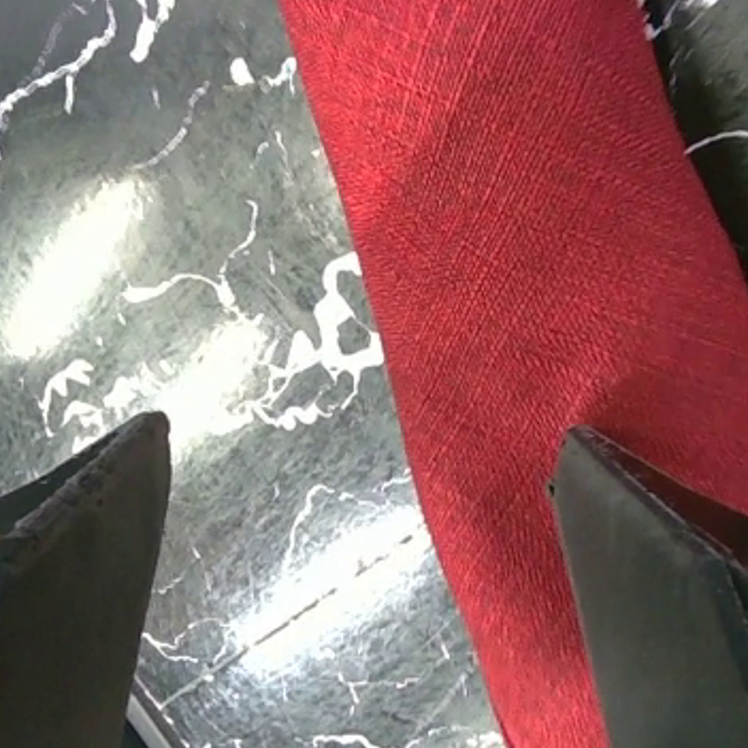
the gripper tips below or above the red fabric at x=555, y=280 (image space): below
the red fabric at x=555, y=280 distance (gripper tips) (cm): 4.5
